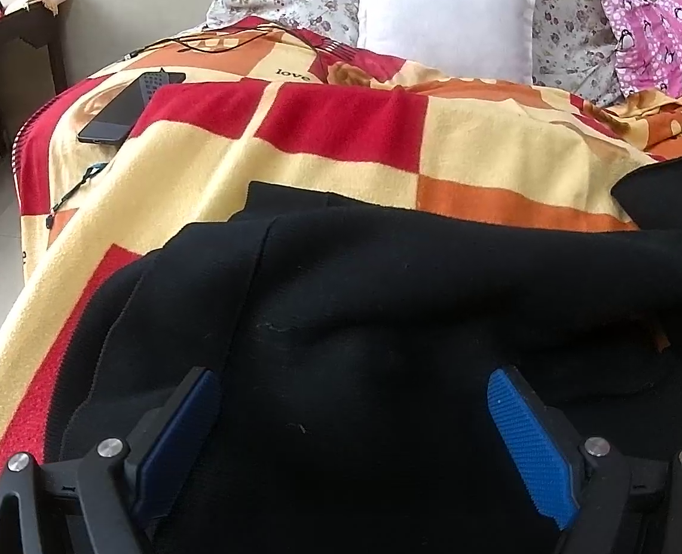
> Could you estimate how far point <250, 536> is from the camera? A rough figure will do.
It's about 10 cm away.
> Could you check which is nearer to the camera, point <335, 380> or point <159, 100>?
It looks like point <335, 380> is nearer.
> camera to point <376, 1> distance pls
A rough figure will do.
Depth: 60 cm.
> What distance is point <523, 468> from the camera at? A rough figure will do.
It's about 8 cm away.
